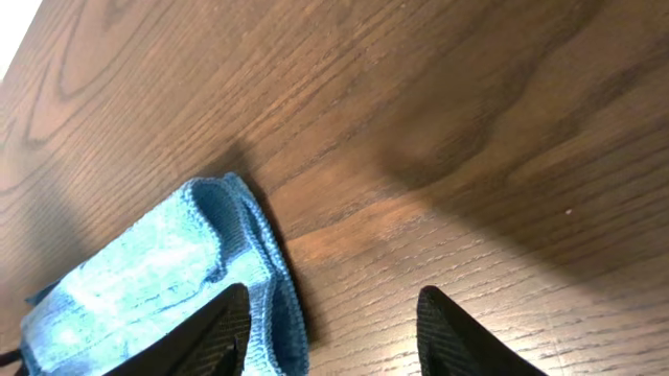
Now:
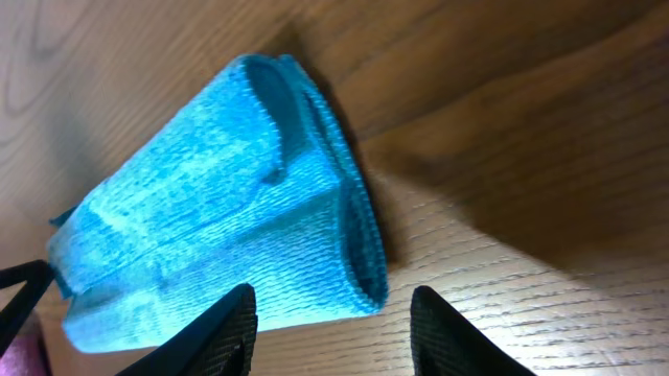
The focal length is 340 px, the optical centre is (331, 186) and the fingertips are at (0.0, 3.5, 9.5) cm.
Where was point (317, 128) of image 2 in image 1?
[253, 232]
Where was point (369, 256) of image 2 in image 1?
[294, 337]
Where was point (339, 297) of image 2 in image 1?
[265, 374]
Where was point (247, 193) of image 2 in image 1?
[198, 284]
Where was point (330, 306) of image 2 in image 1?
out of view
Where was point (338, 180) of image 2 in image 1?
[269, 273]
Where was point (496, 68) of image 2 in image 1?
[376, 193]
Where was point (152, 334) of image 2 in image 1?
out of view
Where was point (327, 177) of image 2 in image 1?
[262, 270]
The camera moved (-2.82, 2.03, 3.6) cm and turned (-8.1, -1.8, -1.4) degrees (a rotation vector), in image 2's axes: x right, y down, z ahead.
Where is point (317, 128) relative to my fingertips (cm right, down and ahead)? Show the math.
Same point in image 1: (253, 232)
Lens distortion: small
Corrected for the turn = (253, 232) rotated by (8.1, 1.8, 1.4) degrees = (264, 182)
Shift in y = 182 - 128 = 54 px
Pixels from centre = 182 - 186 = -4 px
Depth = (focal length * move down - pixels from centre * move ahead) / shift = (340 * 2.03 - (-4) * 3.6) / 54 = (690.2 - (-14.4)) / 54 = 704.6 / 54 = 13.0 cm
Right of the camera = (x - centre x) * depth / focal length = (317 - 331) * 13.0 / 340 = -0.5 cm
Down from the camera = (y - centre y) * depth / focal length = (128 - 186) * 13.0 / 340 = -2.2 cm
Offset = (right, down, depth) - fingertips = (-0.5, -2.2, 13.0) - (0.0, 3.5, 9.5) = (-0.5, -5.7, 3.5) cm
Between the fingers? no
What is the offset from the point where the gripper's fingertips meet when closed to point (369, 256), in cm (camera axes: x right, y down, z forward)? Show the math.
Same point in image 1: (294, 337)
Lens distortion: small
Corrected for the turn = (294, 337) rotated by (8.1, 1.8, 1.4) degrees = (303, 281)
Shift in x = 303 - 369 = -66 px
Pixels from centre = 303 - 331 = -28 px
Depth = (focal length * move right - pixels from centre * move ahead) / shift = (340 * (-2.82) - (-28) * 3.6) / (-66) = (-958.8 - (-100.8)) / (-66) = -858 / (-66) = 13.0 cm
Right of the camera = (x - centre x) * depth / focal length = (369 - 331) * 13.0 / 340 = 1.5 cm
Down from the camera = (y - centre y) * depth / focal length = (256 - 186) * 13.0 / 340 = 2.7 cm
Offset = (right, down, depth) - fingertips = (1.5, 2.7, 13.0) - (0.0, 3.5, 9.5) = (1.5, -0.8, 3.5) cm
Between the fingers? no
